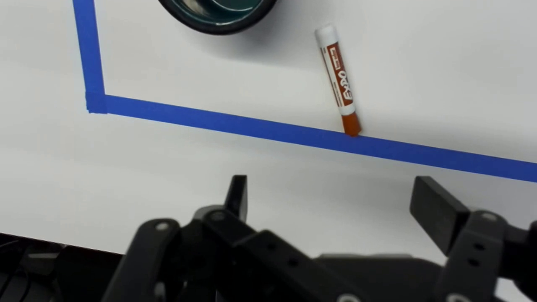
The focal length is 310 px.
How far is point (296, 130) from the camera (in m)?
0.353
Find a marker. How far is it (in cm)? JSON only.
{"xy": [325, 34], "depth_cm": 28.8}
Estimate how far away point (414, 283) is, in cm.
8.5
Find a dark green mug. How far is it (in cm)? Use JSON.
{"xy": [217, 17], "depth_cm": 26.6}
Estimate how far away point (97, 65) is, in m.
0.344
